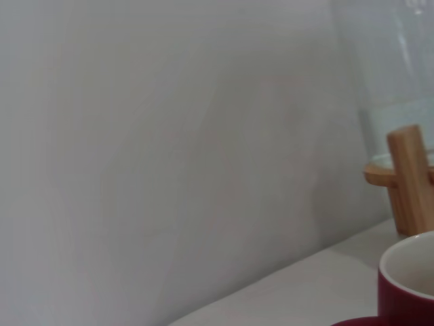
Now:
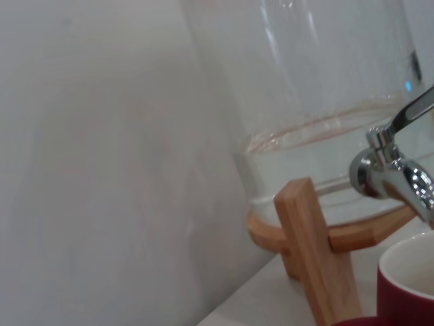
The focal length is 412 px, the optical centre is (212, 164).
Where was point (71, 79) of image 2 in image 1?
[239, 53]
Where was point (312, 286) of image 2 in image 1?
[410, 203]
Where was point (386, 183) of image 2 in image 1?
out of view
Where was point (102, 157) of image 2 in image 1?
[253, 112]
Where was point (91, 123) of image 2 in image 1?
[249, 86]
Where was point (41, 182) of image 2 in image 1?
[213, 123]
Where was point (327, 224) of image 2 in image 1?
[429, 164]
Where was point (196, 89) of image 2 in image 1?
[332, 69]
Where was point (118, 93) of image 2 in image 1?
[270, 66]
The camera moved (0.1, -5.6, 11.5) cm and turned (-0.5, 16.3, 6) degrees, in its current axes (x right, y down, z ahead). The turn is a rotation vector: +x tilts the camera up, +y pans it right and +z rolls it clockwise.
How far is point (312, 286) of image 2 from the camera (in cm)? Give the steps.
Same point in image 1: (410, 203)
Lens distortion: small
Without the rotation = (410, 203) rotated by (0.5, -16.3, -6) degrees = (283, 183)
Shift in y = 183 - 286 = -103 px
Pixels from centre = 183 - 164 = 19 px
Depth = (focal length * move down - pixels from centre * move ahead) / shift = (412 * (-5.6) - 19 * 11.5) / (-103) = (-2307.2 - 218.5) / (-103) = -2525.7 / (-103) = 24.5 cm
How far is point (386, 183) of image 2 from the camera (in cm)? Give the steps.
Same point in image 1: out of view, so can't triangulate
Depth: about 23.3 cm
